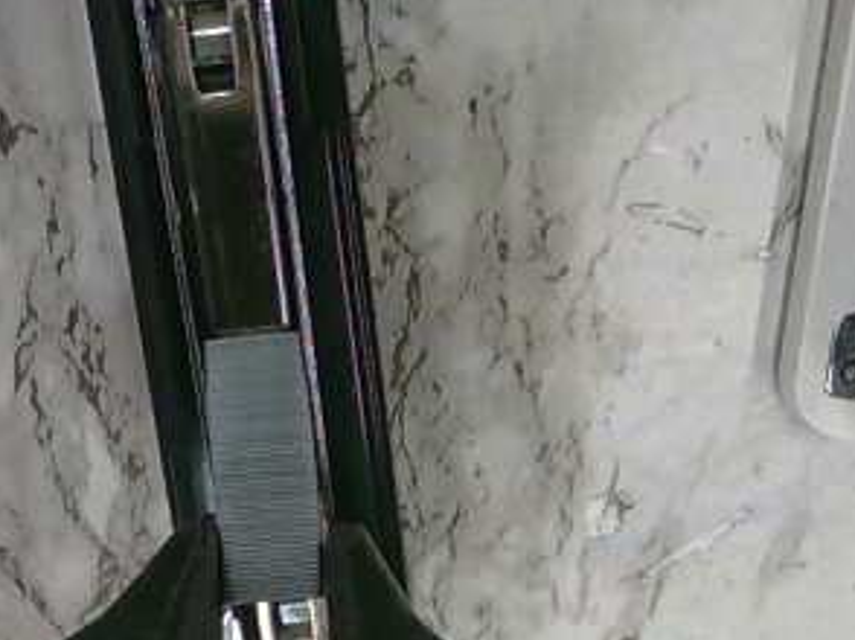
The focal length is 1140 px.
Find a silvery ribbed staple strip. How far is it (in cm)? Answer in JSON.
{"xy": [263, 449], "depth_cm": 14.3}
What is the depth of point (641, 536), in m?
0.192
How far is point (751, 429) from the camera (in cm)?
18.6
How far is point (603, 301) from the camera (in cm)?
17.6
